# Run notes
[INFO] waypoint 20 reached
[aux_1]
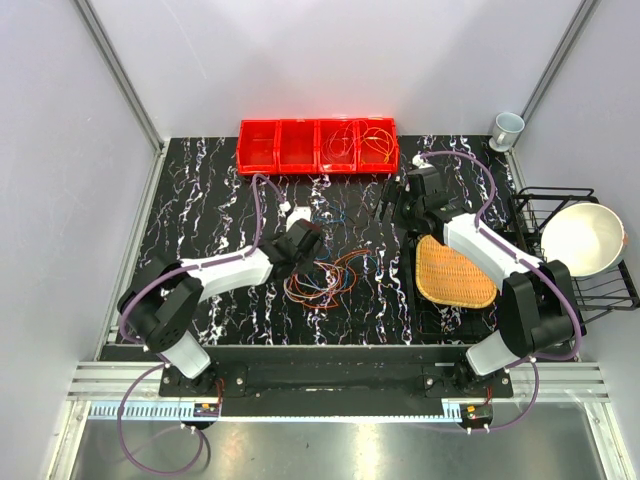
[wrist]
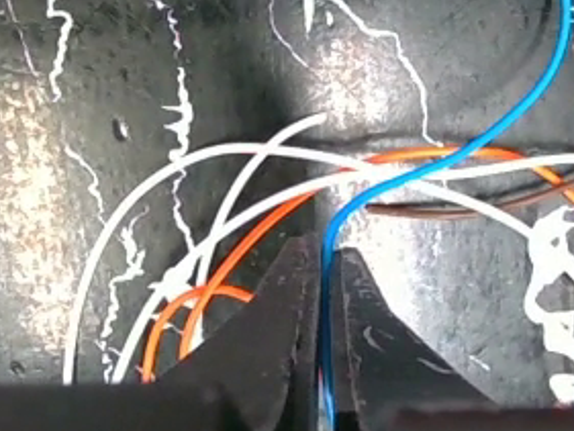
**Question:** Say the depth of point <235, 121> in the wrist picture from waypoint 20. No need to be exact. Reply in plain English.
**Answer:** The camera is separated from point <235, 121> in the wrist picture from waypoint 20 by 17 centimetres.

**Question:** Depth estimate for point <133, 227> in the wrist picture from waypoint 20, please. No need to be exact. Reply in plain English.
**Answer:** Measured from the camera, point <133, 227> in the wrist picture from waypoint 20 is 18 centimetres away.

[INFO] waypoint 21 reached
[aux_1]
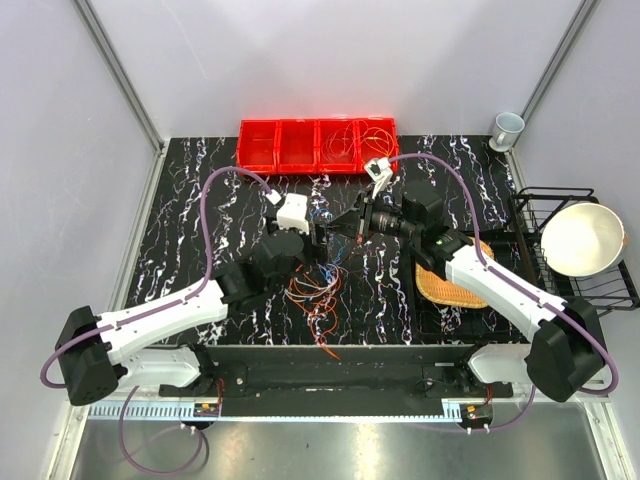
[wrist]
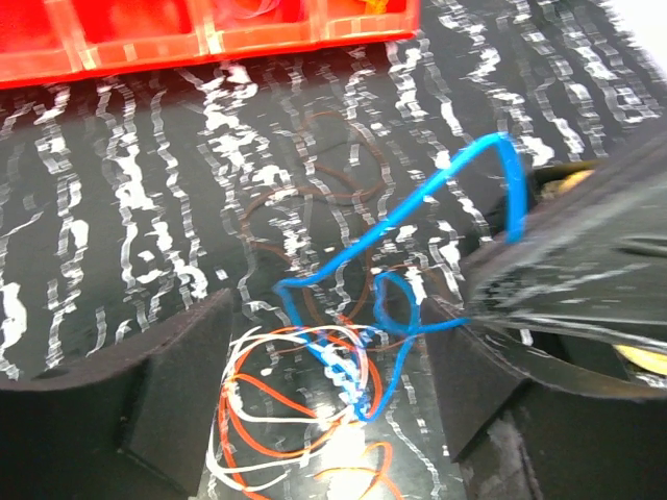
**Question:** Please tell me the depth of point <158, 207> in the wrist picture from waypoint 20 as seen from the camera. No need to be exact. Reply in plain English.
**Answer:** The depth of point <158, 207> in the wrist picture from waypoint 20 is 18 centimetres.

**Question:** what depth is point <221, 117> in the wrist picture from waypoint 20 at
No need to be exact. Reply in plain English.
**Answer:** Seen from the camera, point <221, 117> in the wrist picture from waypoint 20 lies at a depth of 17 centimetres.

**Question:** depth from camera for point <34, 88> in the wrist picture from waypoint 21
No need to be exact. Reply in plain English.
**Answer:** Point <34, 88> in the wrist picture from waypoint 21 appears at a camera distance of 41 centimetres.

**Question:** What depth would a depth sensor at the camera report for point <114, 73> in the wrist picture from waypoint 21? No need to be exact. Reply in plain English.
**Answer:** Point <114, 73> in the wrist picture from waypoint 21 appears at a camera distance of 41 centimetres.

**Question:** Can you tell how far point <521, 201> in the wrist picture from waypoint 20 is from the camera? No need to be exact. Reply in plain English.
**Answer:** Point <521, 201> in the wrist picture from waypoint 20 appears at a camera distance of 18 centimetres.

